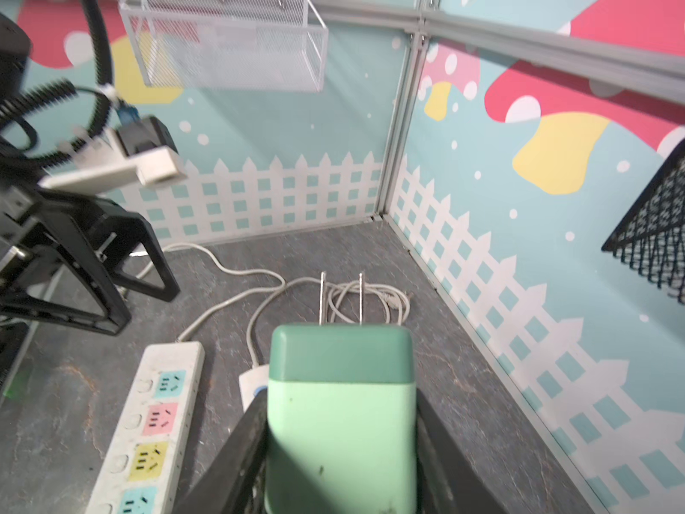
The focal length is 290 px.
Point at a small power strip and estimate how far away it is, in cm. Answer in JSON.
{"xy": [135, 488], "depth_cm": 31.5}
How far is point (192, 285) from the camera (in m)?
0.557
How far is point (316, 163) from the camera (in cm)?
70.4
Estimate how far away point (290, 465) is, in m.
0.075
